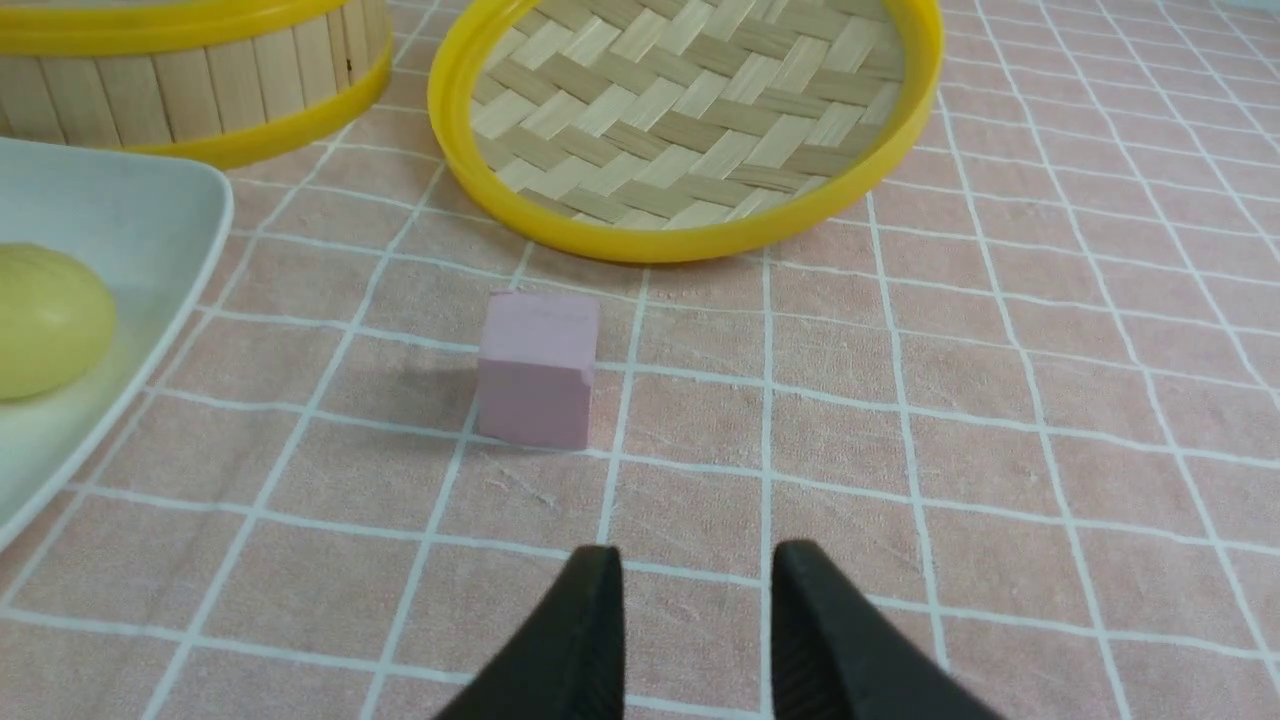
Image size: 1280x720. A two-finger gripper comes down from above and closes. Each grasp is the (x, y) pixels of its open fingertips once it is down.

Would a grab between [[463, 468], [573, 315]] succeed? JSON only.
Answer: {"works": true}

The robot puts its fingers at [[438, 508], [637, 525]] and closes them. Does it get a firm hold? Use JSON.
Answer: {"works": false, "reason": "misses"}

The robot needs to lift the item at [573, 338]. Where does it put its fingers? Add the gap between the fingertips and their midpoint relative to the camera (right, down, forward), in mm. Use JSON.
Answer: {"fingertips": [[450, 383], [624, 397]], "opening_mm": 56, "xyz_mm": [-39, 4, 293]}

